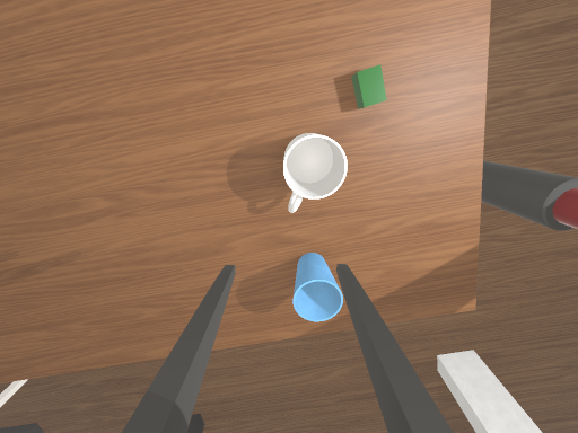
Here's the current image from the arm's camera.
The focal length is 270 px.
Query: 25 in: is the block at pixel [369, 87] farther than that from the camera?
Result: no
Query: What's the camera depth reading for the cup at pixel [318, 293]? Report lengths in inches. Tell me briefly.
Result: The distance from the camera to the cup at pixel [318, 293] is 17.7 in.
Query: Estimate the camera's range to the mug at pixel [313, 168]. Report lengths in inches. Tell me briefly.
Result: The mug at pixel [313, 168] appears at a camera distance of 16.8 in.
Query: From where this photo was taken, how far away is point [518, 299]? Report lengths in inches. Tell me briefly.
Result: Along the camera's viewing axis, point [518, 299] is 58.9 in out.
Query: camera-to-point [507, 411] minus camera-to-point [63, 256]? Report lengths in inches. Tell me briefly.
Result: Point [507, 411] is farther from the camera than point [63, 256] by 31.4 in.
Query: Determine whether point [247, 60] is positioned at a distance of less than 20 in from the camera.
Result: yes
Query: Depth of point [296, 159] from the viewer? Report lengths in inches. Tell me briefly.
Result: Point [296, 159] has a depth from the camera of 16.6 in.
